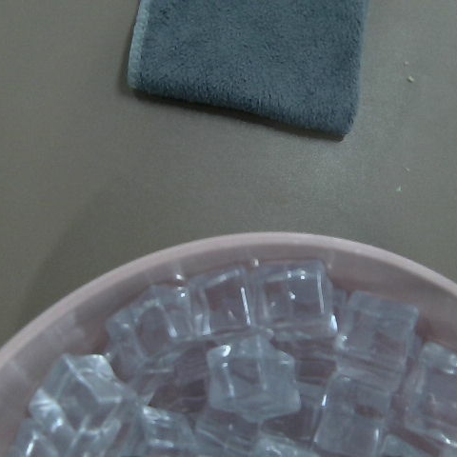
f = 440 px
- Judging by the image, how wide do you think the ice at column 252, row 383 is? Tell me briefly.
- Probably around 30 mm.
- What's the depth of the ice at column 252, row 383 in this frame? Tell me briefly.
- About 151 mm from the camera.
